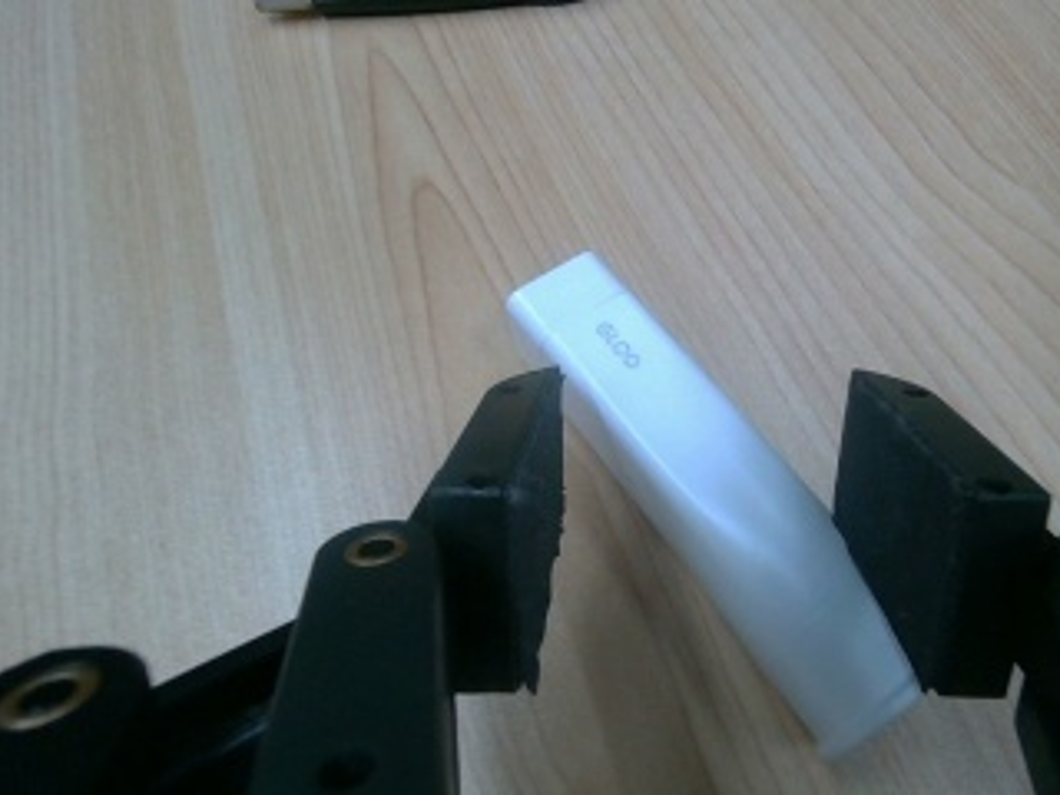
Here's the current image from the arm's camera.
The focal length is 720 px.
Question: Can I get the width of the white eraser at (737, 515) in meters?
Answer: 0.022 m

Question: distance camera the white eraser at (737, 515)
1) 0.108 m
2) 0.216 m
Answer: 1) 0.108 m

